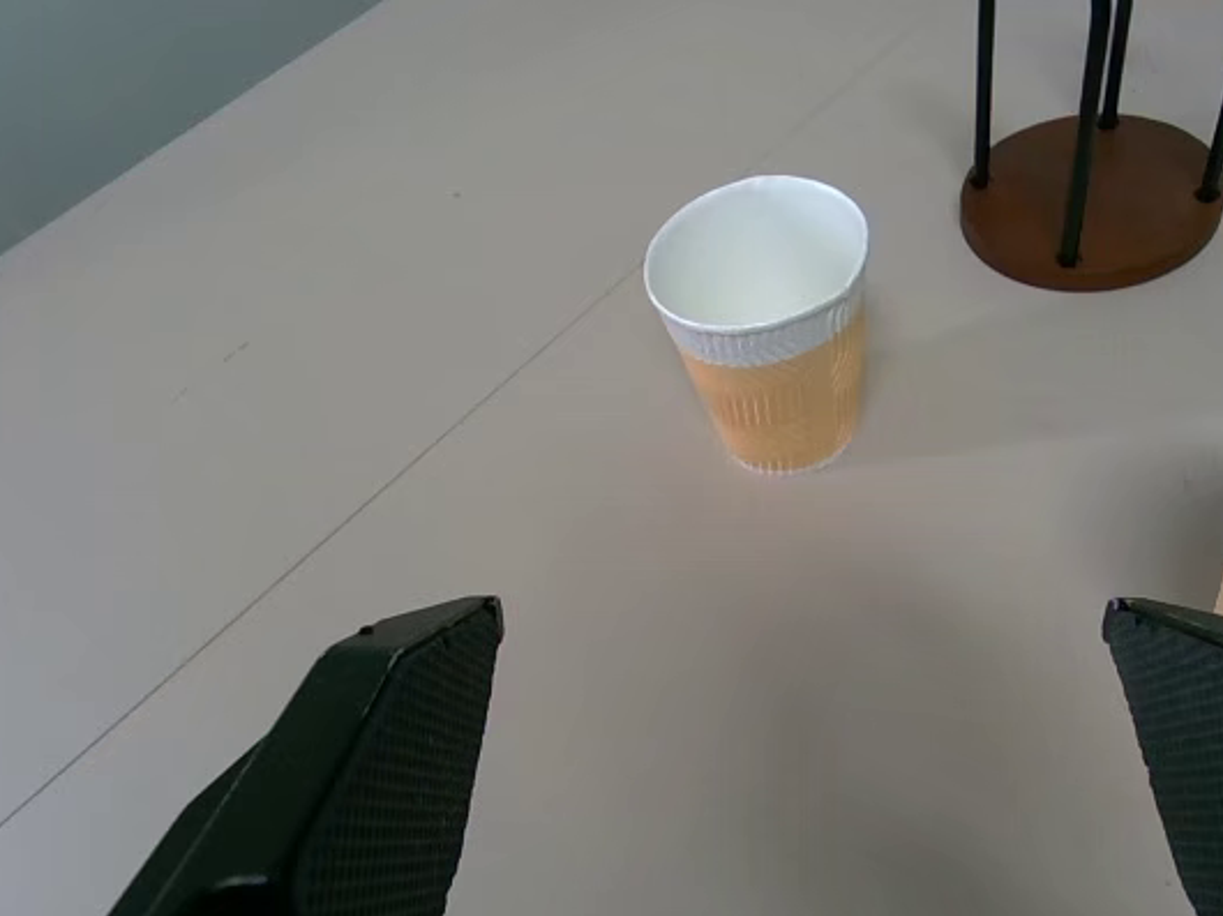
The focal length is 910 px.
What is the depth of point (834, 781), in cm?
28.1
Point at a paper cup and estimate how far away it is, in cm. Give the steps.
Position in the image: (753, 275)
Edge pixels: (755, 178), (755, 469)
Size in the image = 469 − 178 = 291 px
True size ≈ 10.2 cm
Distance = focal length × true size ÷ size in the image = 910 × 10.2 ÷ 291 = 31.9 cm
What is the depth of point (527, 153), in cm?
52.3
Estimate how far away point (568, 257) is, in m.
0.461
